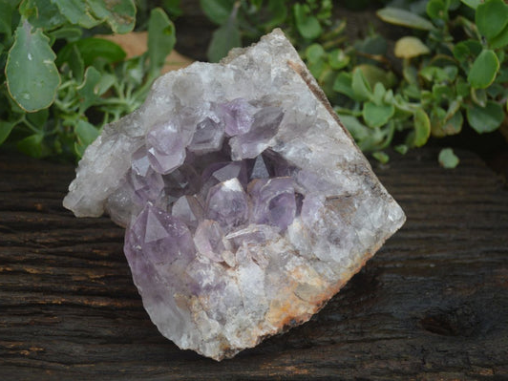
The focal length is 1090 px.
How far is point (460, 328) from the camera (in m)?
0.53
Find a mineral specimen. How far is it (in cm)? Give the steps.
Location: (236, 199)
Edges: (193, 64), (279, 330)
Size in the image = sqrt((279 - 193)^2 + (330 - 64)^2) = 280 px
Physical size: about 12.8 cm
Distance from the camera = focal length * physical size / size in the image = 1090 * 12.8 / 280 = 49.8 cm
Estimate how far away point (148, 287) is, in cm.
49.7
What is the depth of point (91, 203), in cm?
51.1
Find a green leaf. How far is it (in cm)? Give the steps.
Location: (31, 70)
Edges: (26, 21), (35, 110)
Size in the image = sqrt((35 - 26)^2 + (110 - 21)^2) = 89 px
Physical size: about 4.3 cm
Distance from the camera = focal length * physical size / size in the image = 1090 * 4.3 / 89 = 52.7 cm
